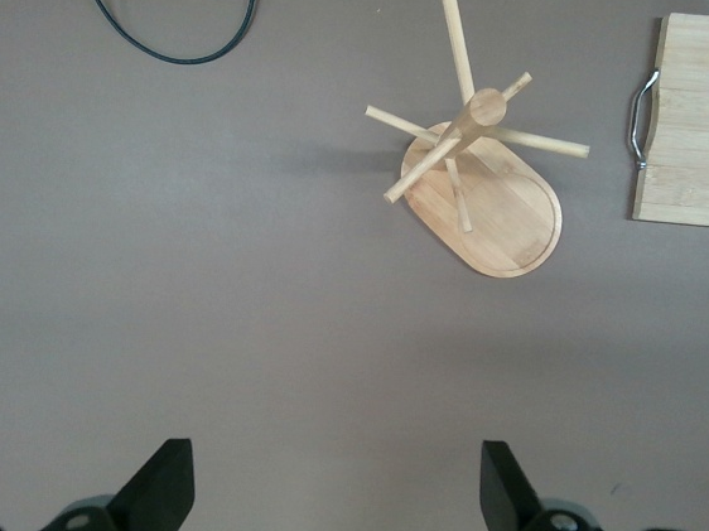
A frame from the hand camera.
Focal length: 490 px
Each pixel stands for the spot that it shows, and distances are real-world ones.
Query: How far does the point at (49, 44) sit from the point at (346, 526)? Reply in plain English.
Result: Straight-line distance, the point at (346, 526) to the point at (49, 44): 72 cm.
Query: Say the depth of the point at (252, 218). Reply in plain English.
Result: The point at (252, 218) lies at roughly 62 cm from the camera.
Query: Range to the point at (225, 150)? Reply in plain English.
Result: The point at (225, 150) is at a depth of 61 cm.
